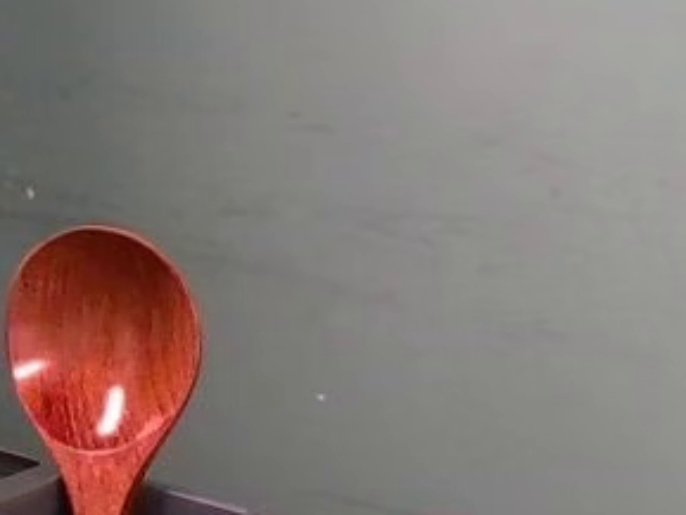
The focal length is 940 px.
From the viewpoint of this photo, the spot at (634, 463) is 0.751 m away.
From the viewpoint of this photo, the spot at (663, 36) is 0.715 m away.
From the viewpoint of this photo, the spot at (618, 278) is 0.744 m away.
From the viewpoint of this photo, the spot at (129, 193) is 0.899 m away.
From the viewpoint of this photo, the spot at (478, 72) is 0.770 m away.
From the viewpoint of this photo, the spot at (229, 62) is 0.850 m away.
